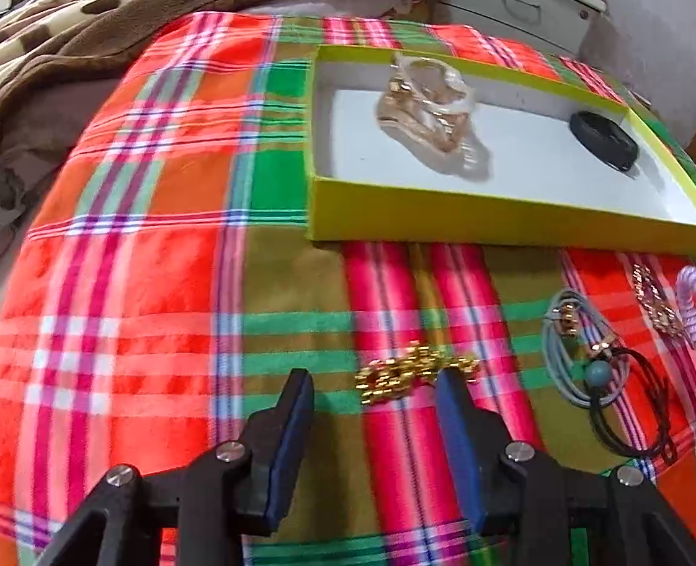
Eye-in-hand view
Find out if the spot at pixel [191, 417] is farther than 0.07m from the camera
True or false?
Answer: true
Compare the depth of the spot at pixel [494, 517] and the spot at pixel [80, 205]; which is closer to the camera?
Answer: the spot at pixel [494, 517]
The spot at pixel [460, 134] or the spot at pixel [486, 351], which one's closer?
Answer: the spot at pixel [486, 351]
